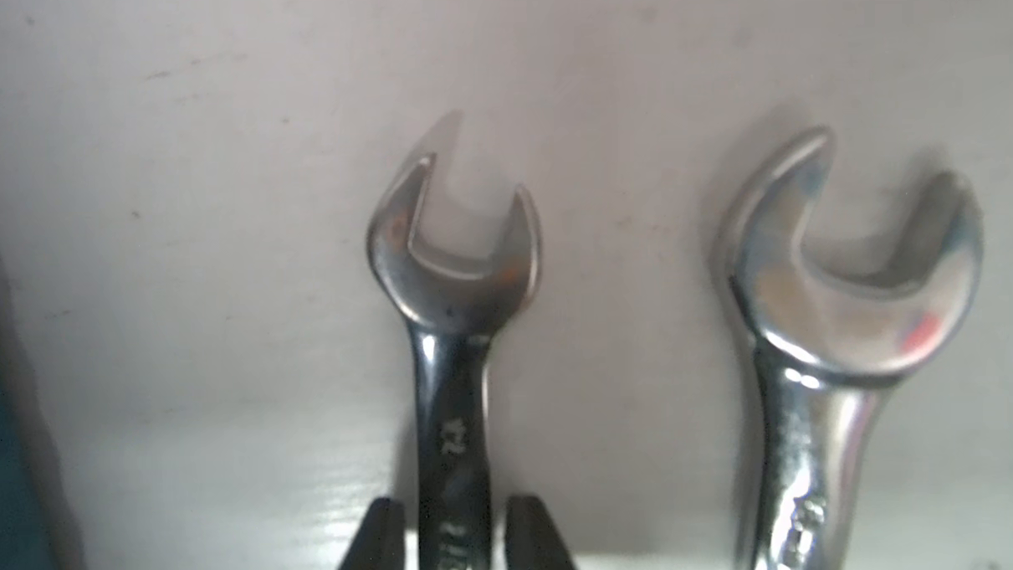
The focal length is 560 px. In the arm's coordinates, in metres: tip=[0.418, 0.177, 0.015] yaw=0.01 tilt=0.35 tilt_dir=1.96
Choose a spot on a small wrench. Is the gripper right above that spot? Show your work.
Small wrench: pixel (455, 297)
Spot straight below the gripper: (448, 526)
Gap right in the image: about 0.001 m
Gap up in the image: about 0.038 m
Image right, in the arm's axes = (cos(yaw), sin(yaw)) = (cos(0.01), sin(0.01)) = (1.000, 0.010)
Image up, in the arm's axes = (-sin(yaw), cos(yaw)) = (-0.010, 1.000)
Move = gap right * image right + gap up * image up = 0.001 * (1.000, 0.010) + 0.038 * (-0.010, 1.000) = (0.001, 0.038) m
Goal = tip + move = (0.418, 0.177) + (0.001, 0.038) = (0.419, 0.215) m
Length of the move = sqrt(0.001^2 + 0.038^2) = 0.038 m
Lined up (within 0.02 m)? 0.038 >= 0.02, so no
